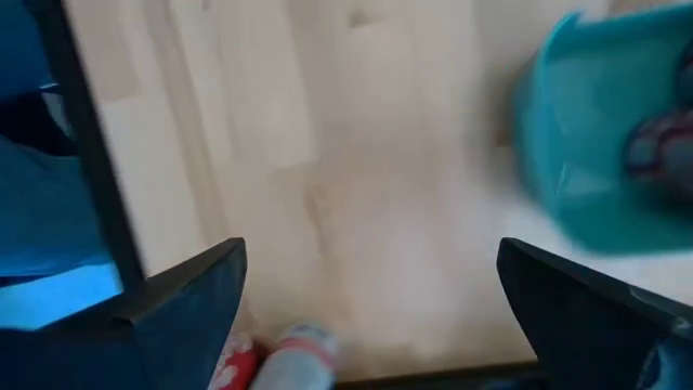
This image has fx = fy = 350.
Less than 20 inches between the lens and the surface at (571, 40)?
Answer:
Yes.
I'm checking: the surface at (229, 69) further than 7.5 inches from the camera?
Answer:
Yes.
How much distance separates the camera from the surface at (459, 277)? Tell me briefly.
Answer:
Close to 11.7 inches.
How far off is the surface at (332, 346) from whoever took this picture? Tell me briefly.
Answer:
It's roughly 12.1 inches from the lens.
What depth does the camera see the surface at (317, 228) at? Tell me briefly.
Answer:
The surface at (317, 228) sits about 12.0 inches away.
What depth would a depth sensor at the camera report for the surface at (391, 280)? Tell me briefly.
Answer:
12.0 inches or so.
